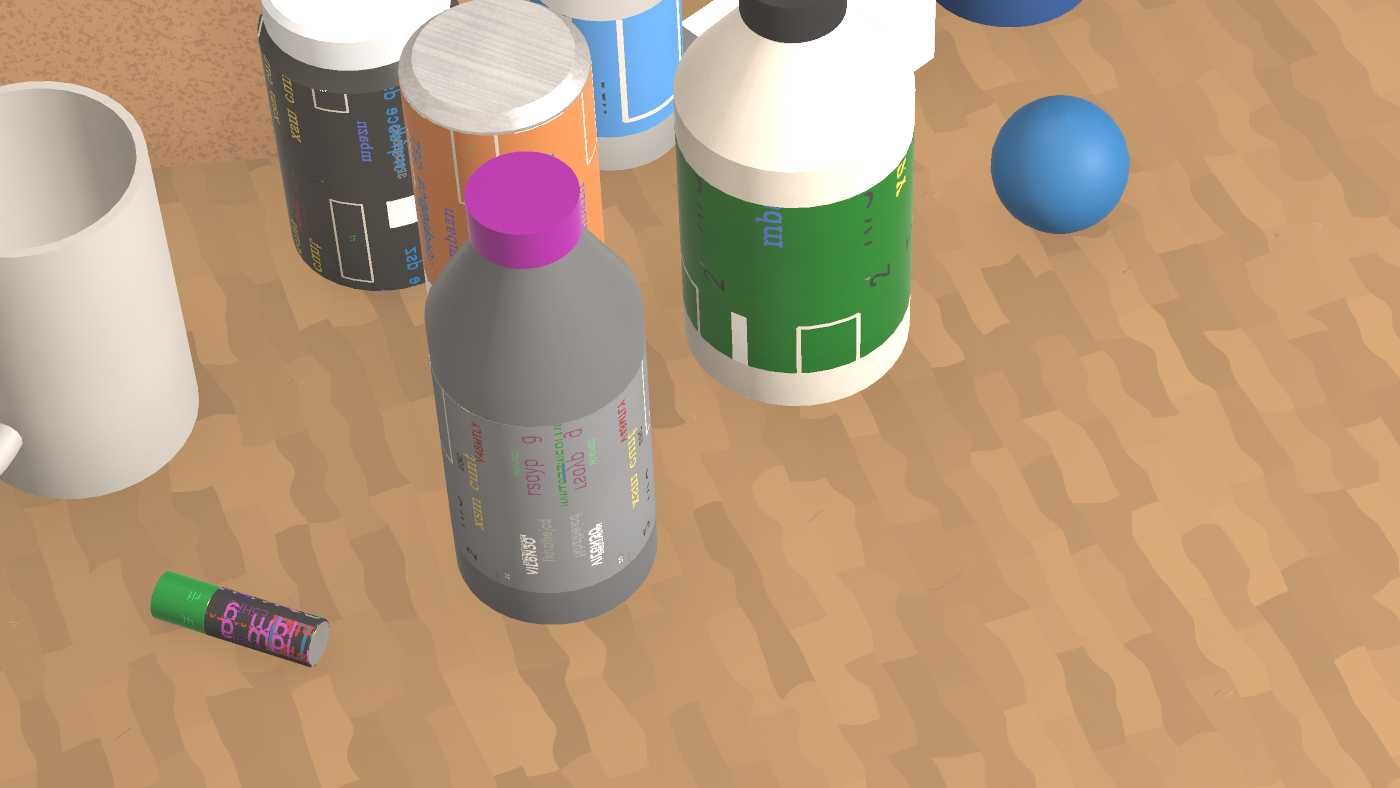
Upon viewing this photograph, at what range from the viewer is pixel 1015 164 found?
1.061 metres

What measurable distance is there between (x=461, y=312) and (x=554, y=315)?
0.026 metres

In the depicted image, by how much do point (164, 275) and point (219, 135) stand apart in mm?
121

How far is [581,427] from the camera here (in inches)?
36.63

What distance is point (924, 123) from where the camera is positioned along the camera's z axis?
1120mm

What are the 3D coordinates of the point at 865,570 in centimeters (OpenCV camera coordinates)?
(4.8, 5.1, 100.2)

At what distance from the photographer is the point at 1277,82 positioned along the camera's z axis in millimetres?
1127

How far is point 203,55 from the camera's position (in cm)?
108.2

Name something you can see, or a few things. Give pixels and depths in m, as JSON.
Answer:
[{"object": "bottle", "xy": [542, 400], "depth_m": 0.918}]

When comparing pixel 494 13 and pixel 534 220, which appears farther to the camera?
pixel 494 13

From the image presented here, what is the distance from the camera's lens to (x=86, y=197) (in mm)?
1024

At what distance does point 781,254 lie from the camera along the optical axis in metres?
0.993

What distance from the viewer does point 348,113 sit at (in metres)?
1.013

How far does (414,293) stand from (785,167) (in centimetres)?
16.1

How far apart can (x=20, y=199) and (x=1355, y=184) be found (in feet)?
1.354

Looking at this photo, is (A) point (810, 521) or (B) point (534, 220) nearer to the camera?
(B) point (534, 220)

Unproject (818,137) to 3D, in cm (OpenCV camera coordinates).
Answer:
(3.3, -7.1, 96.6)

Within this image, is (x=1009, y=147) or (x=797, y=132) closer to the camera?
(x=797, y=132)
